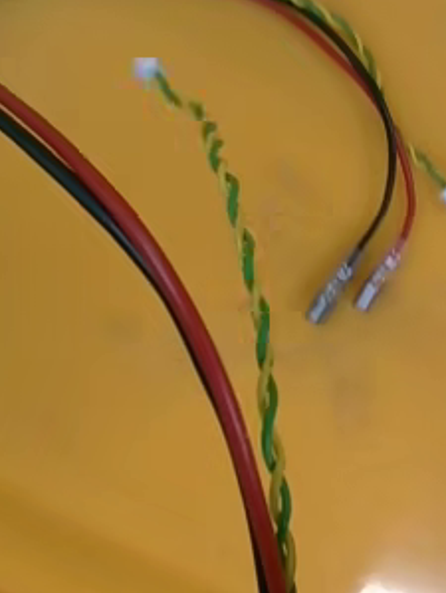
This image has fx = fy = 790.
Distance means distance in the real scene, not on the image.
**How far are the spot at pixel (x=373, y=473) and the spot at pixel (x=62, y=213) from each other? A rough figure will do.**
The Euclidean distance from the spot at pixel (x=373, y=473) to the spot at pixel (x=62, y=213) measures 5 inches.

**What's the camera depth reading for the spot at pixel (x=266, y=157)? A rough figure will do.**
Along the camera's viewing axis, the spot at pixel (x=266, y=157) is 8 inches out.

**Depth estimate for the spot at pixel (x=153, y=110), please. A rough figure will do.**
Relative to the camera, the spot at pixel (x=153, y=110) sits at a depth of 8 inches.

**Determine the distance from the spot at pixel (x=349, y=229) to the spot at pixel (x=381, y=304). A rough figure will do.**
The distance separating the spot at pixel (x=349, y=229) and the spot at pixel (x=381, y=304) is roughly 1 inch.

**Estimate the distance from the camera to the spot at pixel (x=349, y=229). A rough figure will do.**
Along the camera's viewing axis, the spot at pixel (x=349, y=229) is 8 inches out.

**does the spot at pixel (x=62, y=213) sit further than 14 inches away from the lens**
Nope

